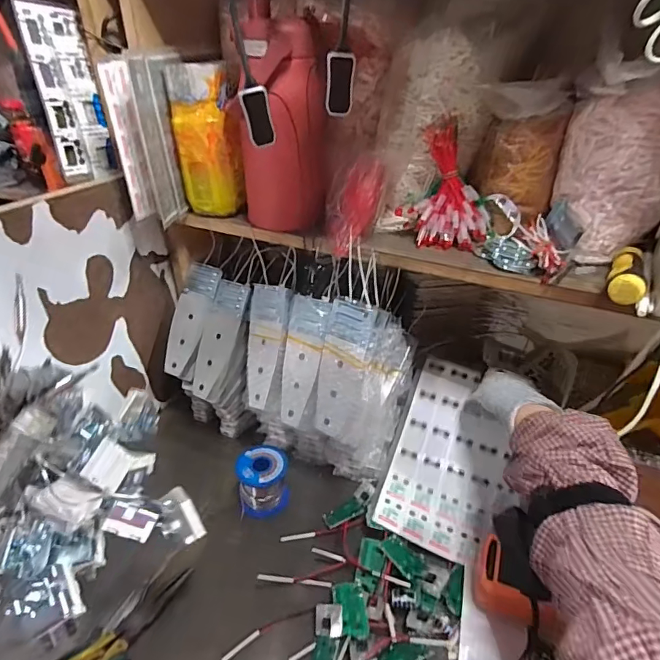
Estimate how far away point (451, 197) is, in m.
0.467
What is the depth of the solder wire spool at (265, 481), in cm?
57.4
